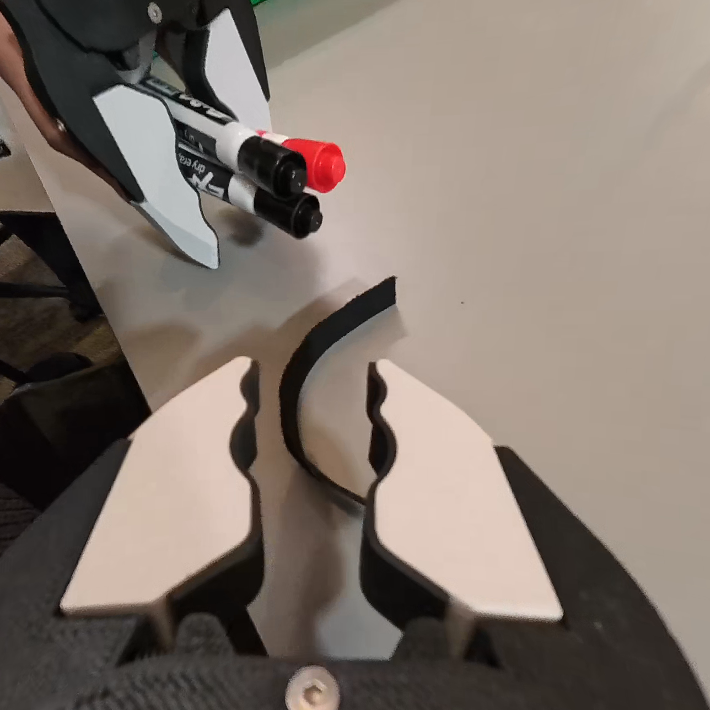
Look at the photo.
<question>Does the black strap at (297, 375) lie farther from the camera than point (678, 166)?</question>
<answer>No</answer>
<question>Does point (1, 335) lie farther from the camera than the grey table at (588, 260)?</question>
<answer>Yes</answer>
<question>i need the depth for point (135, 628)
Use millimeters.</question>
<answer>55</answer>
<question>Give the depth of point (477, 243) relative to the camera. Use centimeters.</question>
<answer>23.4</answer>
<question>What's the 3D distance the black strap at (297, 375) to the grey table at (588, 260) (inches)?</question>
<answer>5.7</answer>
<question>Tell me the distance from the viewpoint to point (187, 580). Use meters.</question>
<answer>0.062</answer>
